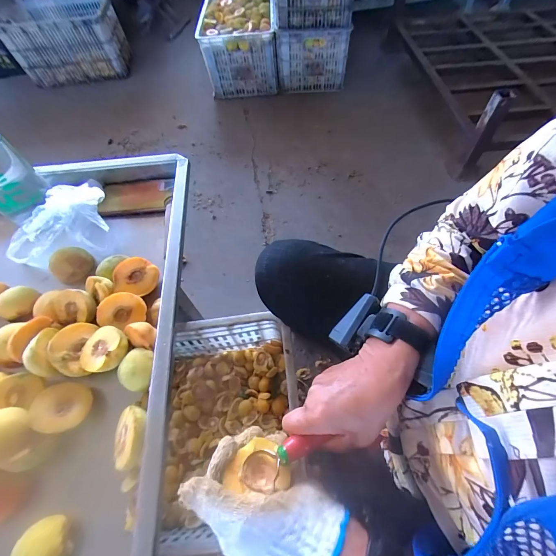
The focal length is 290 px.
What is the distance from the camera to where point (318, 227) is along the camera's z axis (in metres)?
1.01

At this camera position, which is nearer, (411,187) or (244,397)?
(244,397)

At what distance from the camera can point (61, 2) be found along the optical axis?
1.53 metres

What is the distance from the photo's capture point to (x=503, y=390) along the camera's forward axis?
0.595ft

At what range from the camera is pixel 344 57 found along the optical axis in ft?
4.21

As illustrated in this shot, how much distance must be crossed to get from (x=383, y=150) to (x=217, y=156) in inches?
27.75

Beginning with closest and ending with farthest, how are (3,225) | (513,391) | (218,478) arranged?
(513,391) → (218,478) → (3,225)

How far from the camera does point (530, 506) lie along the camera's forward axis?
0.16 meters

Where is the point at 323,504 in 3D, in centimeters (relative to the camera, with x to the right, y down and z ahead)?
(3.8, 18.2, 24.5)

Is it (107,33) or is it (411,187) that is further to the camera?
(107,33)

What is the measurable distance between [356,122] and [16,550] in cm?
142.8

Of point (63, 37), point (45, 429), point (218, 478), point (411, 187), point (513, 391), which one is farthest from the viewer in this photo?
point (63, 37)

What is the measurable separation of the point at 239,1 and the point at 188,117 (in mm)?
565

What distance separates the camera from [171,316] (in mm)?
406

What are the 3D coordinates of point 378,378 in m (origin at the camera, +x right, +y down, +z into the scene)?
(0.090, 0.088, 0.261)

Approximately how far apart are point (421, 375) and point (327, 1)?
1.50 meters

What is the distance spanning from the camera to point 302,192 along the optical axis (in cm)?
111.6

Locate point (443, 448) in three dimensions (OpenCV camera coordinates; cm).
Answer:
(13.6, 13.9, 24.0)

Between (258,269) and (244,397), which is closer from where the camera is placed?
(258,269)

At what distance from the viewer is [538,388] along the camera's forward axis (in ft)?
0.52

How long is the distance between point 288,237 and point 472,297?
832 mm

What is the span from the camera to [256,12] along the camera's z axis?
1229 mm

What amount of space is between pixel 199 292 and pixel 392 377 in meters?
0.75
